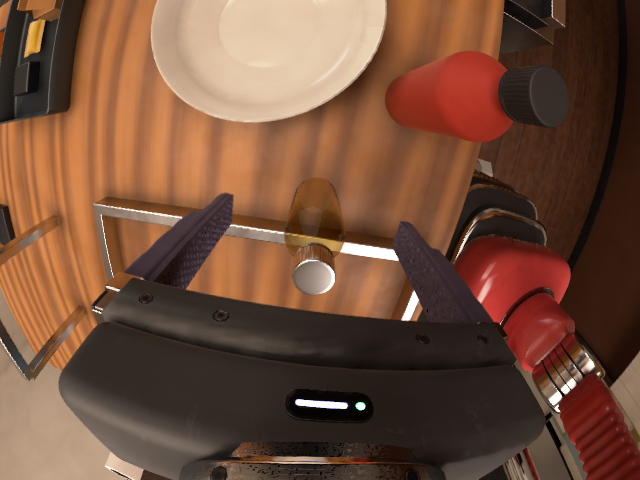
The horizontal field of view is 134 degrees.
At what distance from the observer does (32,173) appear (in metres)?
0.269

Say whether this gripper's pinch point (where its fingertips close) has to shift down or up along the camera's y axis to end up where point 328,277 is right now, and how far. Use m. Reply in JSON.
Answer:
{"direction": "down", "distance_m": 0.036}

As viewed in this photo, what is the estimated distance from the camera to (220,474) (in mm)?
31

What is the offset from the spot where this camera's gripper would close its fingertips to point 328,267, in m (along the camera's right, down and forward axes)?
(0.008, 0.030, -0.052)

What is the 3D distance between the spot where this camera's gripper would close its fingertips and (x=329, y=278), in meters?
0.062

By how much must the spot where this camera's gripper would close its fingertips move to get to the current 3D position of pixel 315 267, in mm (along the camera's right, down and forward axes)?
(1, 30, -52)

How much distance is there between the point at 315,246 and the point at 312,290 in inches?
1.06

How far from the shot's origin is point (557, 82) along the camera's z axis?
7.2 cm

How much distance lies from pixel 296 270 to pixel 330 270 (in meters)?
0.019

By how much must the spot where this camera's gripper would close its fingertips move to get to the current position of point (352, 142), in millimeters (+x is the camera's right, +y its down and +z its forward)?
(38, -89, 68)

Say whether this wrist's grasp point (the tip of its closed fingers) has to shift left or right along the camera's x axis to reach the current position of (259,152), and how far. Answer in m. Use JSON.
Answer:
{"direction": "left", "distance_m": 0.062}

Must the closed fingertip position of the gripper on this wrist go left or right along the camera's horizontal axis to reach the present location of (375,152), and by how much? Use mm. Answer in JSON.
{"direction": "right", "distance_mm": 63}

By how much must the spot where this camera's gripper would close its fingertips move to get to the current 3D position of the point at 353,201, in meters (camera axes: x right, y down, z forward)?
(0.041, -0.029, 0.097)

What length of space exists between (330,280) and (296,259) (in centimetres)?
2.4

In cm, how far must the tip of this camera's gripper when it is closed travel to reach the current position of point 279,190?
10.8

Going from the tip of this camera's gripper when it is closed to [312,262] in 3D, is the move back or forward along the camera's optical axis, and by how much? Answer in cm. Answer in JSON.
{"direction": "back", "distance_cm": 5.4}

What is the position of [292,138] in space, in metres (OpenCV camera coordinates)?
(-0.029, -0.107, 0.274)

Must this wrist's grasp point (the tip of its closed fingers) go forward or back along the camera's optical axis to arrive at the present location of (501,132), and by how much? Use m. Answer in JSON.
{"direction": "back", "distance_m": 0.077}

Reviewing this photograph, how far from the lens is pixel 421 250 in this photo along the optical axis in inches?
6.39

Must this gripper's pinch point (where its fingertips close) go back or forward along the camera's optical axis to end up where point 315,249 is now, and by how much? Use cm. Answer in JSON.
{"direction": "back", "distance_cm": 4.3}
